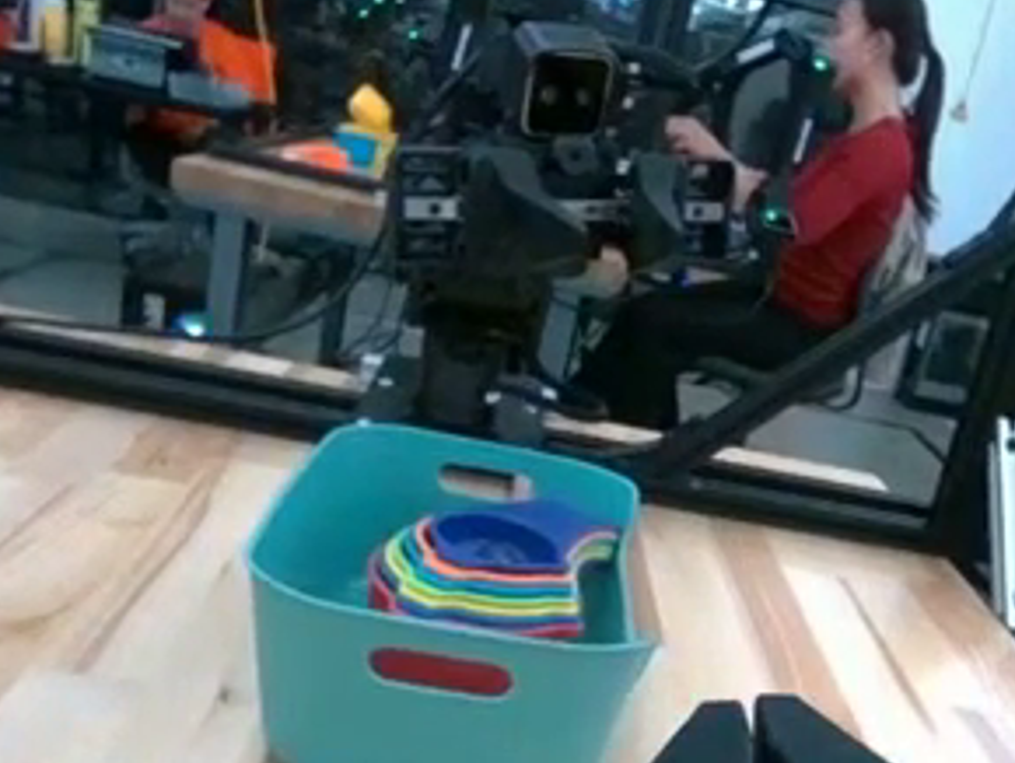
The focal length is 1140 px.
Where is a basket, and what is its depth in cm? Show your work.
Position in the image: (428, 712)
Opposite edges: (254, 590), (652, 650)
Span in the image = sqrt((652 - 254)**2 + (650 - 590)**2) = 402 px
True span ~ 13.3 cm
Distance from the camera = focal length * true span / span in the image = 1140 * 13.3 / 402 = 37.7 cm
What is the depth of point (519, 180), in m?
0.549
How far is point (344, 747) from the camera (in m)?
0.389
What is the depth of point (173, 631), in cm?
48.3
